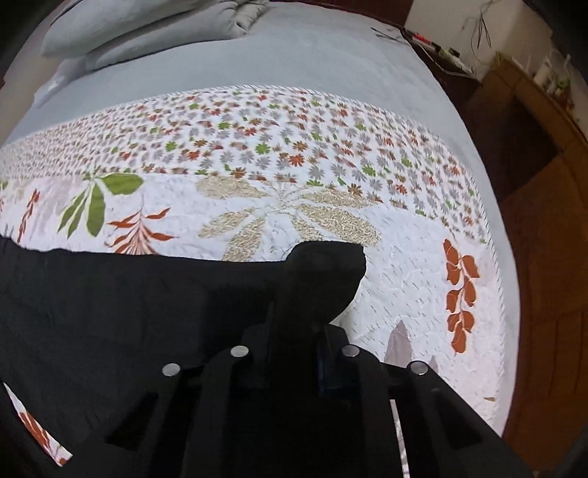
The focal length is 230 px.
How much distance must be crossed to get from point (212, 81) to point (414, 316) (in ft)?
1.189

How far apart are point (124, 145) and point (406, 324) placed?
13.07 inches

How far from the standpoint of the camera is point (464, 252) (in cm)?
17.2

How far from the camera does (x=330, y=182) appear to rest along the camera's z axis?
0.581 ft

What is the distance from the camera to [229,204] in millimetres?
163

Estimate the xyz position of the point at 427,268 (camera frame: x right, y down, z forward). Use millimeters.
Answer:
(108, 14, 160)

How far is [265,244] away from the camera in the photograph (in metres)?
0.153

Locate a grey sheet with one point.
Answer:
[294,55]

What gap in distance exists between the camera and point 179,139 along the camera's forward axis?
0.617 ft

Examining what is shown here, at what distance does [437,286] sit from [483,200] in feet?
0.546

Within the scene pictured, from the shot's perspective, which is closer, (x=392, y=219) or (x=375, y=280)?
(x=375, y=280)

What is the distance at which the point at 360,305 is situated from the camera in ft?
0.470

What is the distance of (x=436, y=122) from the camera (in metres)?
0.255

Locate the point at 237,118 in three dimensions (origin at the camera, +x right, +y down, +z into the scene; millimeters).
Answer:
(-58, -136, 201)

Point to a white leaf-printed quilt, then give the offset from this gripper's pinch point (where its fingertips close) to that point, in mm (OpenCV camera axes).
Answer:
[294,205], offset (-1, -70, 37)

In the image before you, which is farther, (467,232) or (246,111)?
(246,111)

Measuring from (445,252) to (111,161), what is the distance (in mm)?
353

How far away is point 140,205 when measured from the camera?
15.8cm

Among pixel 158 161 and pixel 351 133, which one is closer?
pixel 158 161
